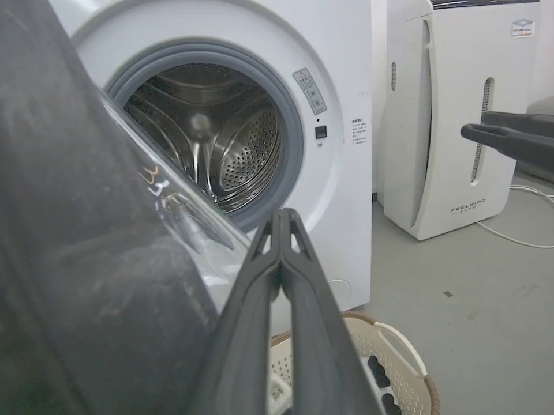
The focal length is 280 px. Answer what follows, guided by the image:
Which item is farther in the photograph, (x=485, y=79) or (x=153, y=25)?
(x=485, y=79)

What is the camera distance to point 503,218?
96.5 centimetres

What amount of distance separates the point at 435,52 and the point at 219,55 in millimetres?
552

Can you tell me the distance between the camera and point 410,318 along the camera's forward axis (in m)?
0.681

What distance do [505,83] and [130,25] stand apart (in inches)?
34.75

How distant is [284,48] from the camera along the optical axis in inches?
16.92

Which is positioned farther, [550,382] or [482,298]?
[482,298]

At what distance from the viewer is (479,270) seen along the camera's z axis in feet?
2.549

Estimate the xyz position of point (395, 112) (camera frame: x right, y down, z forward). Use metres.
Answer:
(0.376, -0.303, 0.875)

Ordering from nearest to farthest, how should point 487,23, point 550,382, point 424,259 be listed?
point 550,382
point 487,23
point 424,259

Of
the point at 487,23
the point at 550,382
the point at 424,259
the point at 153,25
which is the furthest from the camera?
the point at 424,259

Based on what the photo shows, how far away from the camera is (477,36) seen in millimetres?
629

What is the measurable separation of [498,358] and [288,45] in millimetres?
733

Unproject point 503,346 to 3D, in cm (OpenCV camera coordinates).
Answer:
(48.7, 30.2, 57.8)

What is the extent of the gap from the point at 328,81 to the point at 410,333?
582 millimetres

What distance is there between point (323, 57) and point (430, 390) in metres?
0.522

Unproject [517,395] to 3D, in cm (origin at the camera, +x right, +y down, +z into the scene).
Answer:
(45.0, 35.3, 49.4)

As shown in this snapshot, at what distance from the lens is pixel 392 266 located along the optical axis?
845 mm

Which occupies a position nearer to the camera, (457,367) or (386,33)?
(457,367)

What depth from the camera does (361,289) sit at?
0.693m

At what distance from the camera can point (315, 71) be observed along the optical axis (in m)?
0.457

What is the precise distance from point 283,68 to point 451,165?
0.611m

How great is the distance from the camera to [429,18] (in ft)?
2.099
